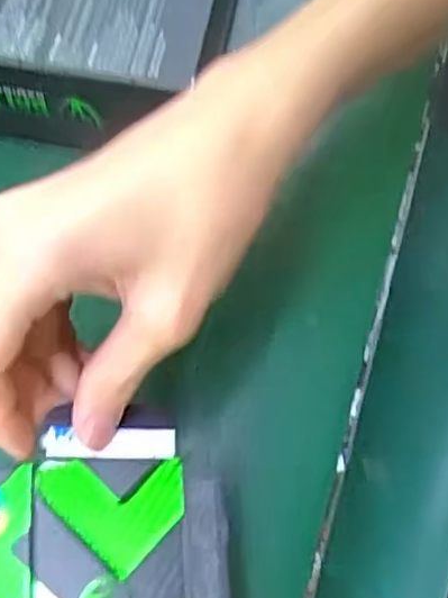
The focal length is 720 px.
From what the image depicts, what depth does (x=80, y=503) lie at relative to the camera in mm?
248

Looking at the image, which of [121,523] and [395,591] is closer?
[121,523]

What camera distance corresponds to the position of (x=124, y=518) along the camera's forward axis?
24.8 centimetres

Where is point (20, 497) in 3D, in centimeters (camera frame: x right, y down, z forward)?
(-7.1, 6.9, 24.4)

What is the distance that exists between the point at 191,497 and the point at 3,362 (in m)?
0.083

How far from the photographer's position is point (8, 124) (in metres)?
0.335

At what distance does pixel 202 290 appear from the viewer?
0.746ft

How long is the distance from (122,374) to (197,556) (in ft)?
0.227

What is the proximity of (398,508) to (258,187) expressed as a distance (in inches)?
5.83

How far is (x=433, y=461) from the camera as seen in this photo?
0.986 ft

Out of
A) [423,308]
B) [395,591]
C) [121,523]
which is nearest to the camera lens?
[121,523]

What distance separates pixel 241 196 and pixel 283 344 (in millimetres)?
141

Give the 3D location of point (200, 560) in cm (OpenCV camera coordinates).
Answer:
(-0.8, 9.1, 24.6)

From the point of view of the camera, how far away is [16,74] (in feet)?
1.007

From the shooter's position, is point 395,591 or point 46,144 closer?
point 395,591

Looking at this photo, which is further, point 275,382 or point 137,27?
point 275,382

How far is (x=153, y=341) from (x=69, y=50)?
14.3 cm

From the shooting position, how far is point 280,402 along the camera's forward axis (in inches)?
13.65

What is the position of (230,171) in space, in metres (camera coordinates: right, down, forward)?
(0.002, -0.041, 0.236)

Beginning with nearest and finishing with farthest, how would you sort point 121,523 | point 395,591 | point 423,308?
point 121,523, point 395,591, point 423,308

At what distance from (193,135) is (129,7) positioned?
0.103m

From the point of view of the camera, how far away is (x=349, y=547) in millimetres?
292

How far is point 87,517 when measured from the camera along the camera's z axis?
0.809 ft
